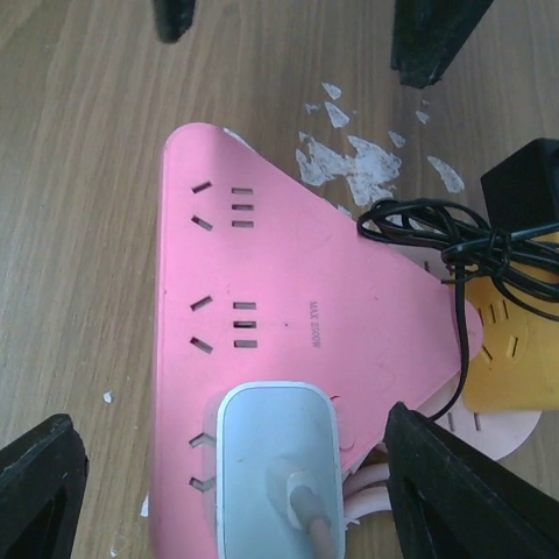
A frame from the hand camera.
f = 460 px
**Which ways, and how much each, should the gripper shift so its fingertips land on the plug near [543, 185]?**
right by 12.4cm, up by 2.6cm, forward by 10.9cm

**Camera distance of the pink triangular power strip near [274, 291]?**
15.2cm

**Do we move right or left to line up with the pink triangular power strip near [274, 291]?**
right

